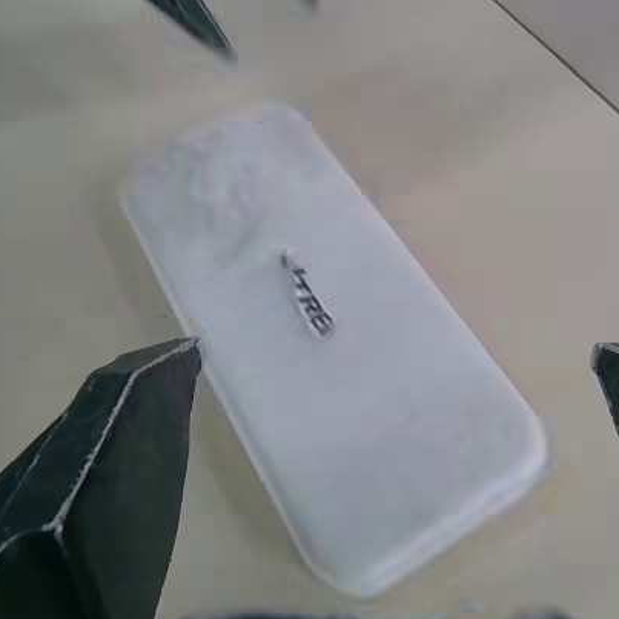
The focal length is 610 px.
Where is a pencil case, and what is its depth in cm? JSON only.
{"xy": [332, 340], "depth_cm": 23.3}
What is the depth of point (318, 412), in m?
0.219
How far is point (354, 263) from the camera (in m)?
0.251
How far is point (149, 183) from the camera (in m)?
0.277
